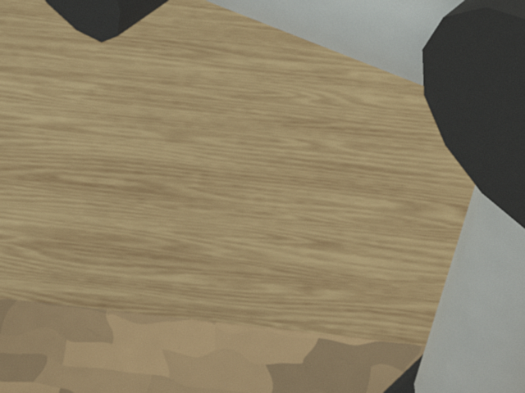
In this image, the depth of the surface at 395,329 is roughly 1.55 metres.
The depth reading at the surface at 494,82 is 0.33 metres.
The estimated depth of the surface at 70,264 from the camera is 1.59 metres.
